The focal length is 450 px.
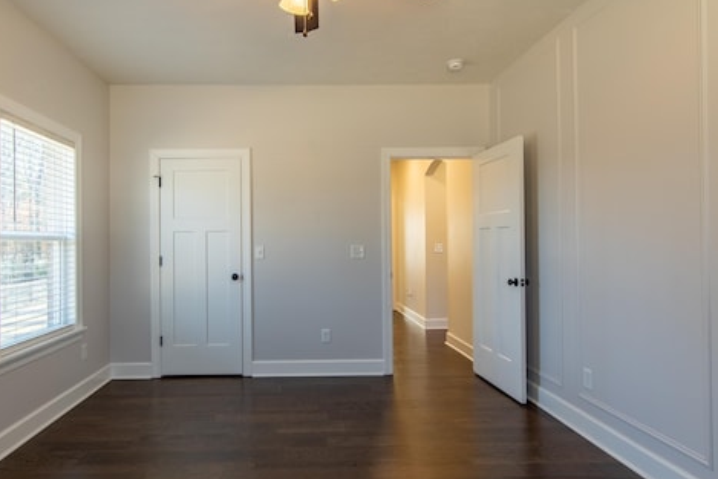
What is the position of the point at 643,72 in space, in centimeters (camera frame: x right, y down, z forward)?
(141, -84, 243)

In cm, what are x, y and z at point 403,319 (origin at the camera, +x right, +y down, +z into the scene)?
(66, 127, 725)

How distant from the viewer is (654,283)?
7.86 feet

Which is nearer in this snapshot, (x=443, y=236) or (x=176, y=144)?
(x=176, y=144)

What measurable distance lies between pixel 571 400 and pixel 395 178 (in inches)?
213

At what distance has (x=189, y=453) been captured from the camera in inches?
96.1

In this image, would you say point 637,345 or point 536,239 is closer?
point 637,345

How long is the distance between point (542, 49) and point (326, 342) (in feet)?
9.32

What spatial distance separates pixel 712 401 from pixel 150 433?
2.90 m

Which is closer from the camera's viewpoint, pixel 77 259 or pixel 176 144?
pixel 77 259

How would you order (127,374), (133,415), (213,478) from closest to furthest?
(213,478) < (133,415) < (127,374)

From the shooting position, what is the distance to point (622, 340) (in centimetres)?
261

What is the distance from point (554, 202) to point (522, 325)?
0.89 metres

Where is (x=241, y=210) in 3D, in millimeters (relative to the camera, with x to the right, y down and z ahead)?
(-1062, -259, 3869)

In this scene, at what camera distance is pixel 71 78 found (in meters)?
3.07

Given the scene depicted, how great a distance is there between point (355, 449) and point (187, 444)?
99cm

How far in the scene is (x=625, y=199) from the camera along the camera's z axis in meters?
2.56

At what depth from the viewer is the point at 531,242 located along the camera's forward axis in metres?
3.49

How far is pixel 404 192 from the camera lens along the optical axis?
7542 millimetres

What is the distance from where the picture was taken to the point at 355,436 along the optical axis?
276cm

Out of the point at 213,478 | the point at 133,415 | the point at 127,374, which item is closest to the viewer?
the point at 213,478

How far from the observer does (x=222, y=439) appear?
2.64 m

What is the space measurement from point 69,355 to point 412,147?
10.7ft
